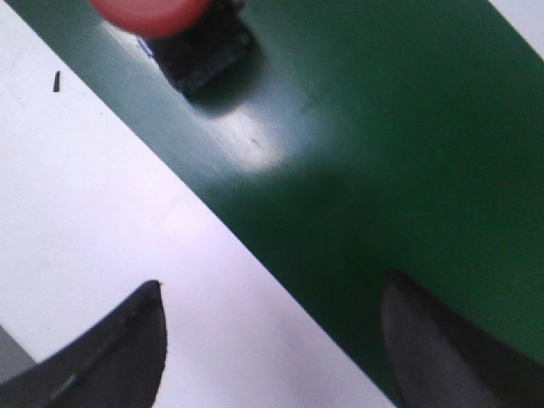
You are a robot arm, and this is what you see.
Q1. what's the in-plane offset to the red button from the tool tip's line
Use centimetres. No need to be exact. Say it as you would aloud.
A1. left by four centimetres / up by eight centimetres

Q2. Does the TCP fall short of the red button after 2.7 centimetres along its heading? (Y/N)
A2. Y

